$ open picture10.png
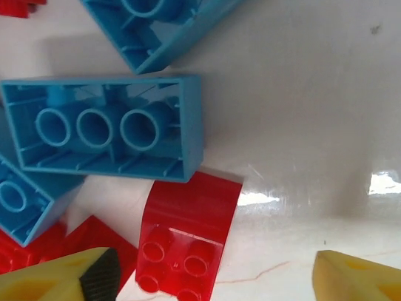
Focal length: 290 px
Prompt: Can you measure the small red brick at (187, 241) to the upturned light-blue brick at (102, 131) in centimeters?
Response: 4.8 cm

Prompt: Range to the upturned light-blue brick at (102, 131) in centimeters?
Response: 9.9 cm

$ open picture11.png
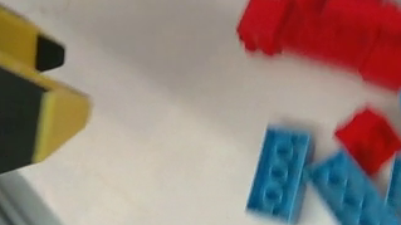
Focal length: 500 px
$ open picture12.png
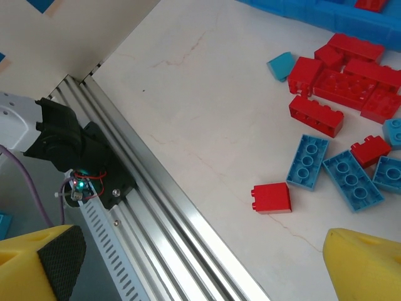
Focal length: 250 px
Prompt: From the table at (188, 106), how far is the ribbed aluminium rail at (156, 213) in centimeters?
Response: 18.8 cm

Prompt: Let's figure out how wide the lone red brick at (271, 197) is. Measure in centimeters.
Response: 4.3 cm

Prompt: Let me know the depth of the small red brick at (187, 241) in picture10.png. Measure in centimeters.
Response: 10.3 cm

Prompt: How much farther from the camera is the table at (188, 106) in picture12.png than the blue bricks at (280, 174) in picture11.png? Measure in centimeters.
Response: 9.1 cm

